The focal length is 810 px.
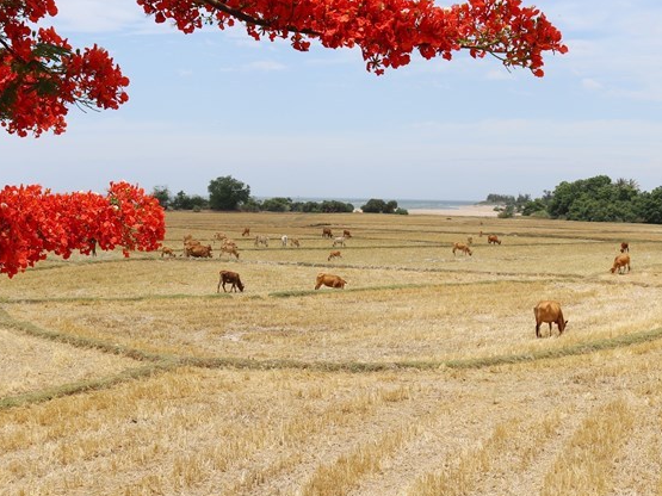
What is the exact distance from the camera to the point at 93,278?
116 ft

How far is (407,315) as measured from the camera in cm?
2638

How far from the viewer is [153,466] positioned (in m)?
10.2

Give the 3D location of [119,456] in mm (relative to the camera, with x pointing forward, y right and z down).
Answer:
(10560, -2822, 2783)

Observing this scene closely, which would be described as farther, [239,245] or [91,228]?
[239,245]

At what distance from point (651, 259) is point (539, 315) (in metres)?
31.9

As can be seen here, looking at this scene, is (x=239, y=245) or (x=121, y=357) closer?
(x=121, y=357)

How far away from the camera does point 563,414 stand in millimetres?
12956

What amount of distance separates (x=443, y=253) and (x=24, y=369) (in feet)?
132

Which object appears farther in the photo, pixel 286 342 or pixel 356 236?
pixel 356 236

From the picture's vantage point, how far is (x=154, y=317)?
81.6 ft

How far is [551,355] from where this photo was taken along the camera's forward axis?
18957 mm

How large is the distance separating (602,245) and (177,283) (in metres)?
38.5

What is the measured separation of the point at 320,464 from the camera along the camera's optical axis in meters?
10.2

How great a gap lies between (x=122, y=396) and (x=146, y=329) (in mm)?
8664

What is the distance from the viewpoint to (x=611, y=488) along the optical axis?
9.49 meters

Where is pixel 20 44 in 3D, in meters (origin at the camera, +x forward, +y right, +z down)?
(7.71, -3.00, -1.96)

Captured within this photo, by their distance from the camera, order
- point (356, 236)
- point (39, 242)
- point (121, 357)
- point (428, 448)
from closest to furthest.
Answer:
point (39, 242), point (428, 448), point (121, 357), point (356, 236)

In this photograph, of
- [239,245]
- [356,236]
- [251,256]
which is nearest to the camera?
[251,256]

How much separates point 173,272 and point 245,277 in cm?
375

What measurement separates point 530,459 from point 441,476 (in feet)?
5.16

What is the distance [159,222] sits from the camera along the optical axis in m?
7.93

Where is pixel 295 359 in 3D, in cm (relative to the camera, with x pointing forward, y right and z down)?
(1844, -83, 257)
